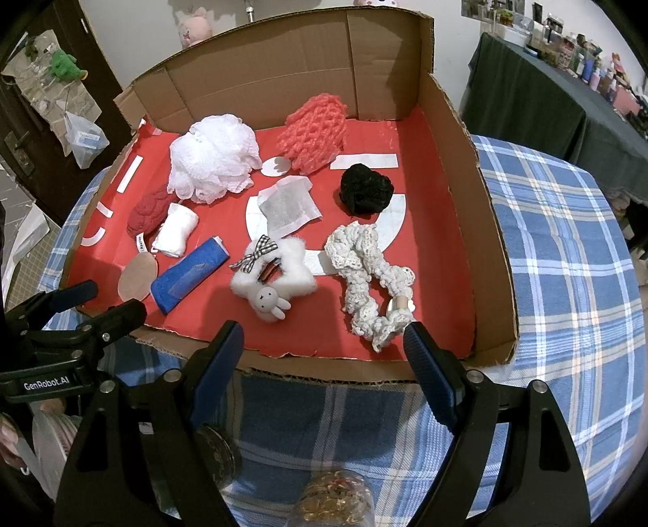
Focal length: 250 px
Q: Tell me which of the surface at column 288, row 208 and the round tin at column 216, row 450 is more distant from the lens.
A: the surface at column 288, row 208
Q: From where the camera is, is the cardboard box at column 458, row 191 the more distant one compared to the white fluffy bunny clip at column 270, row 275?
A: no
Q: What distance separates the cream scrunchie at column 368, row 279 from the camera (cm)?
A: roughly 15.6 cm
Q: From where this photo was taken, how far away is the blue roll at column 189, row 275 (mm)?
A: roughly 175 mm
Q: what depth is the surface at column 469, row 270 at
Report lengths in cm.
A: roughly 12.6 cm
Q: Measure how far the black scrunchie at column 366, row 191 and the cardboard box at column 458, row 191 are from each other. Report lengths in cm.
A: roughly 6.6 cm
